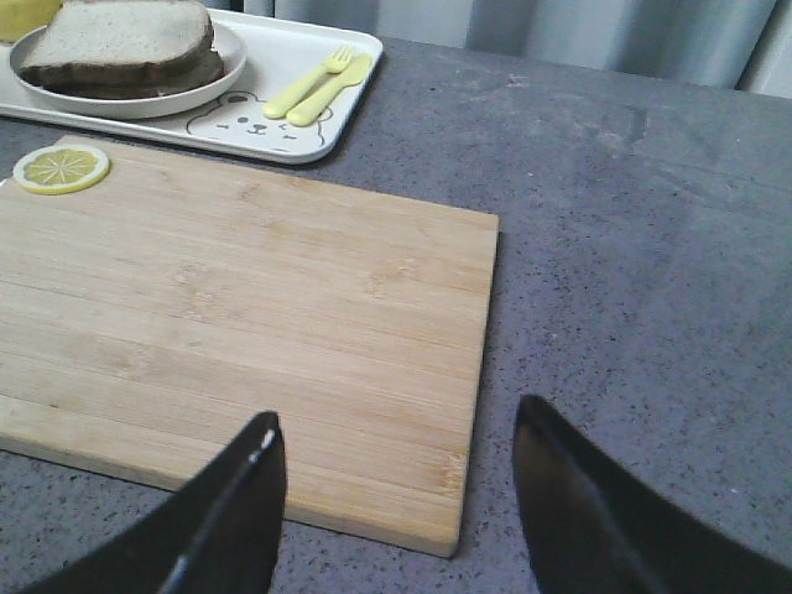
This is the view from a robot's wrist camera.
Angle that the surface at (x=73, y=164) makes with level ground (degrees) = 2
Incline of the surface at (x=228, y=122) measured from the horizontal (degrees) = 0
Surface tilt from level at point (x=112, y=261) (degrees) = 0
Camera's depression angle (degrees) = 43
